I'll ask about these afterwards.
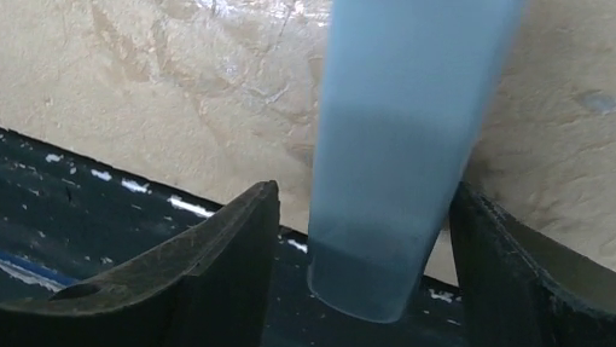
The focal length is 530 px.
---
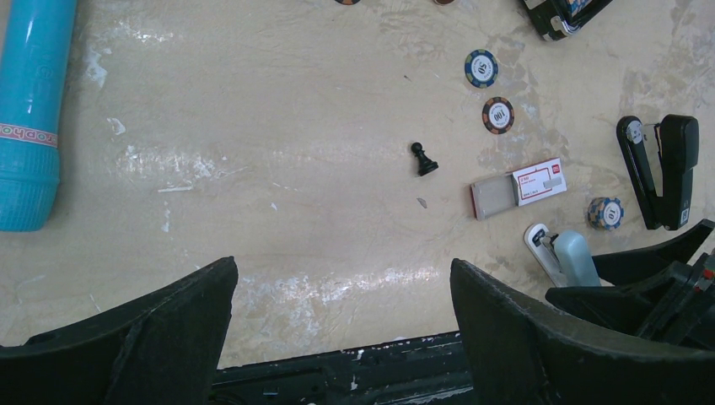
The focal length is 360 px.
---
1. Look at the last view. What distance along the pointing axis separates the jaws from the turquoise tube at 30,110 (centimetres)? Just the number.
12.7
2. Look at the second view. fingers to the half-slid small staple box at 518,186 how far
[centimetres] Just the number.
30.3
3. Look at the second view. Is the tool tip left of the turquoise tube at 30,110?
No.
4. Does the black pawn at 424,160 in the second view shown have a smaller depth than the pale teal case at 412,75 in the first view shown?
No.
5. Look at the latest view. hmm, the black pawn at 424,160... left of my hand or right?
right
